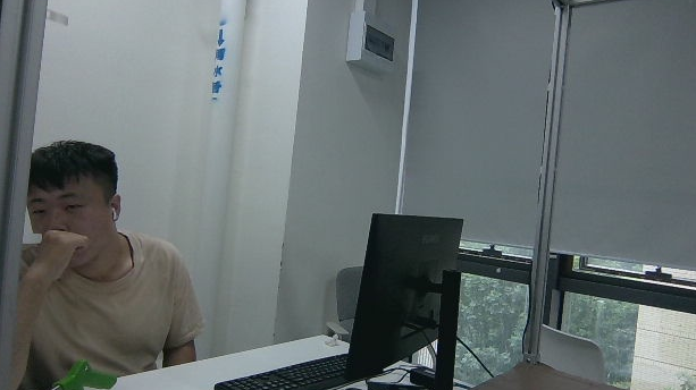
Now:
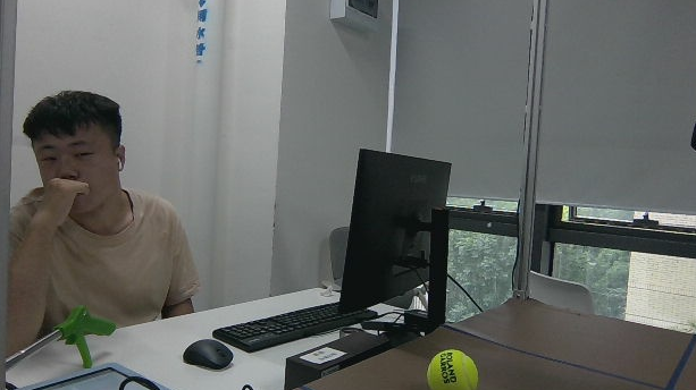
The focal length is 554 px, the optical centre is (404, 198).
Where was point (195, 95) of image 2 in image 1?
[209, 132]
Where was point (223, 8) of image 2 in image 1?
[241, 47]
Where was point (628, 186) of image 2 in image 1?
[641, 240]
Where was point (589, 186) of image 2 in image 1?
[601, 238]
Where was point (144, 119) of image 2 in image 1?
[157, 154]
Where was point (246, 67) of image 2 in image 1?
[261, 106]
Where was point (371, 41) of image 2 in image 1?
[386, 82]
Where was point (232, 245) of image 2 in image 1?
[237, 283]
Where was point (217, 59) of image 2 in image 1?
[232, 97]
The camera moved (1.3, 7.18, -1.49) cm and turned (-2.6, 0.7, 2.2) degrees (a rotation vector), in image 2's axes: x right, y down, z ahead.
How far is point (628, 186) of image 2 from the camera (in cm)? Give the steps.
Same point in image 1: (641, 240)
Lens distortion: small
Corrected for the turn = (641, 240) rotated by (2.6, -0.7, -2.2) degrees = (634, 206)
Shift in y = 206 − 186 = 20 px
Pixels from centre = 206 − 198 = 8 px
Depth = (focal length × move down − pixels from centre × move ahead) ÷ shift = (554 × 7.18 − 8 × (-1.49)) ÷ 20 = (3977.72 − (-11.92)) ÷ 20 = 3989.64 ÷ 20 = 199.5 cm
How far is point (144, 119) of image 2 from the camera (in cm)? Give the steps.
Same point in image 1: (157, 154)
Lens distortion: small
Corrected for the turn = (157, 154) rotated by (2.6, -0.7, -2.2) degrees = (146, 138)
Shift in y = 138 − 119 = 19 px
Pixels from centre = 138 − 198 = -60 px
Depth = (focal length × move down − pixels from centre × move ahead) ÷ shift = (554 × 7.18 − (-60) × (-1.49)) ÷ 19 = (3977.72 − 89.4) ÷ 19 = 3888.32 ÷ 19 = 204.6 cm
